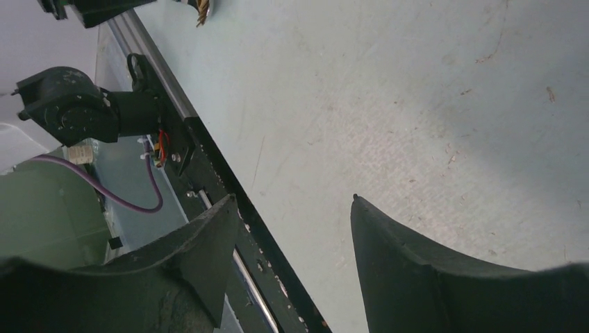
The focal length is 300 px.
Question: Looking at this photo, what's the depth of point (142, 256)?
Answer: 7.6 cm

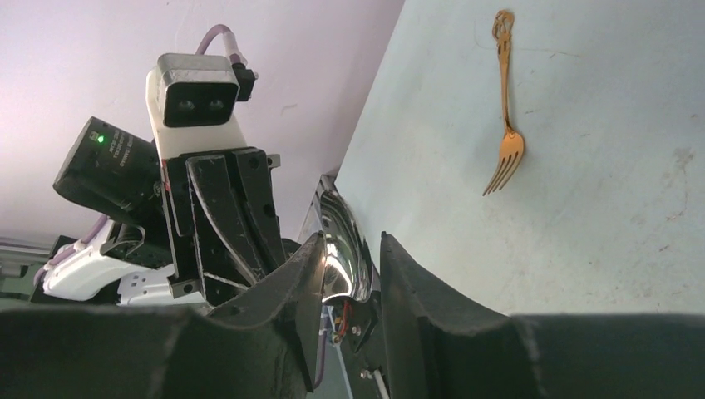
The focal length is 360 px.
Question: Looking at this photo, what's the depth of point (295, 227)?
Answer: 84.9 cm

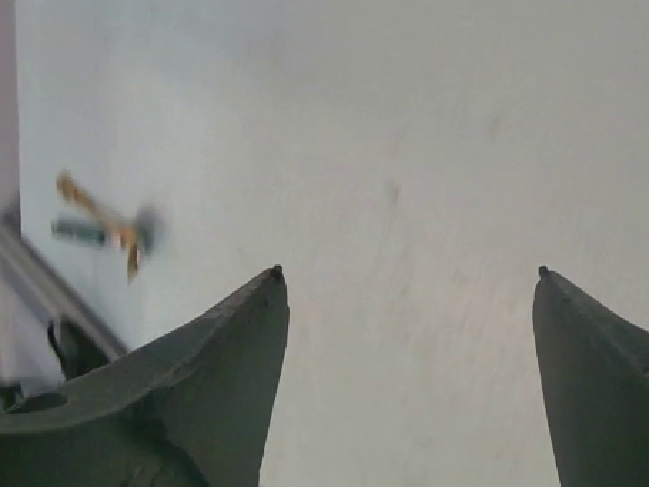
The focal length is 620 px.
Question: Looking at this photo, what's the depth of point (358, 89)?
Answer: 31.9 cm

